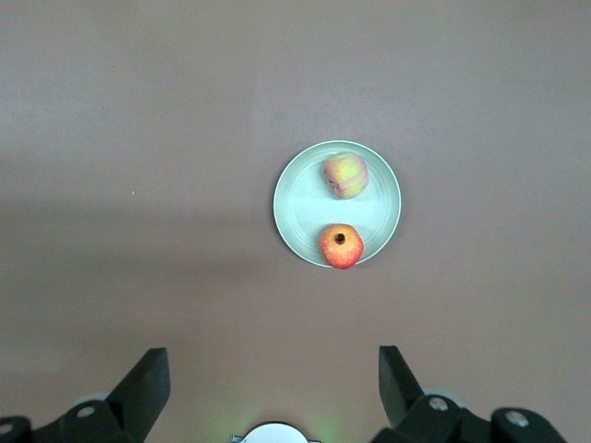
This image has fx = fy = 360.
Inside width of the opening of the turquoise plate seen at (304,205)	21.2 centimeters
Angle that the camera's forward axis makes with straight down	9°
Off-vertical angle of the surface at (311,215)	88°
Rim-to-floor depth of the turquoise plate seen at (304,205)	1.4 centimeters
